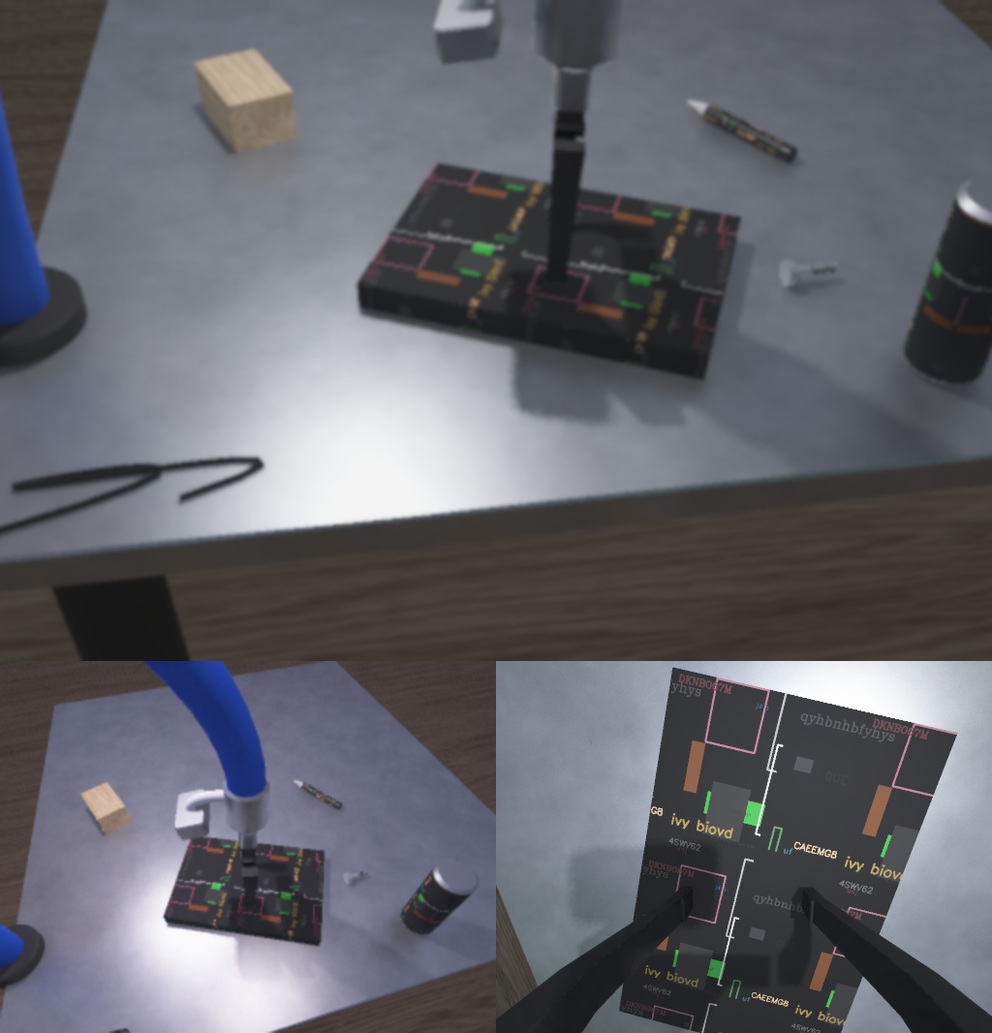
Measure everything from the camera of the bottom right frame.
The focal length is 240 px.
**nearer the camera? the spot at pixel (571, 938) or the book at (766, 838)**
the book at (766, 838)

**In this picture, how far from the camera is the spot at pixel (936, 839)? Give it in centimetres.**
17.0 cm

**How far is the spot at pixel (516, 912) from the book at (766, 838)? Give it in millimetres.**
224 mm

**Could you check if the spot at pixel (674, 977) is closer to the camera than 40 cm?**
yes

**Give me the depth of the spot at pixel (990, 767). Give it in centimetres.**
15.9 cm

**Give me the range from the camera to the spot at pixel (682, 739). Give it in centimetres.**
14.9 cm

